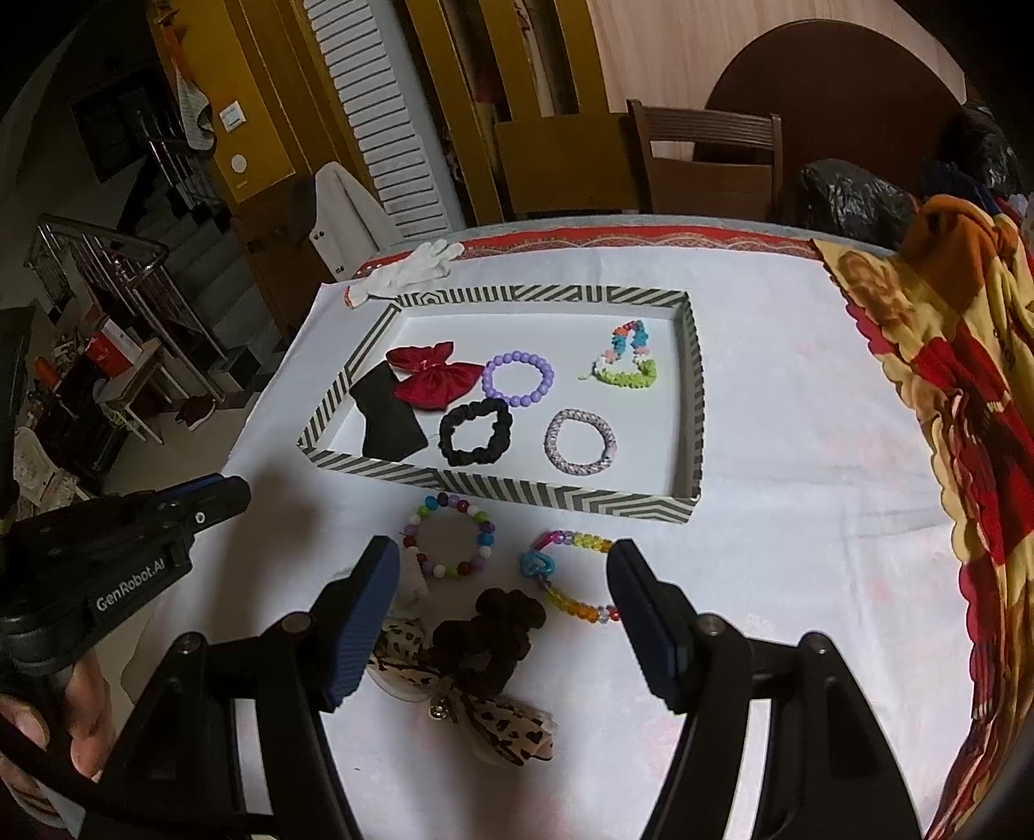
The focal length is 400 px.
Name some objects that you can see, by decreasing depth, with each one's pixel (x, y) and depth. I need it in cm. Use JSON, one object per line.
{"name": "wooden chair", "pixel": [740, 191], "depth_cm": 67.3}
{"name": "white glove", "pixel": [430, 262], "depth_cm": 54.4}
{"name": "striped box tray", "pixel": [387, 318], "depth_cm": 42.8}
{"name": "red bow hair clip", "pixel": [433, 384], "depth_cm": 34.8}
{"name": "colorful beaded bracelet", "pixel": [647, 375], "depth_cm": 31.8}
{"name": "black scrunchie", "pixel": [499, 442], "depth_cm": 30.5}
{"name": "colorful beaded bracelet", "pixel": [606, 459], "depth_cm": 27.9}
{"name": "colorful beaded bracelet", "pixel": [485, 538], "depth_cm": 26.8}
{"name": "colorful beaded bracelet", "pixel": [539, 566], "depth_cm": 24.9}
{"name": "black scrunchie", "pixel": [501, 627], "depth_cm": 21.4}
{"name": "leopard print bow scrunchie", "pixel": [500, 729], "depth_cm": 17.0}

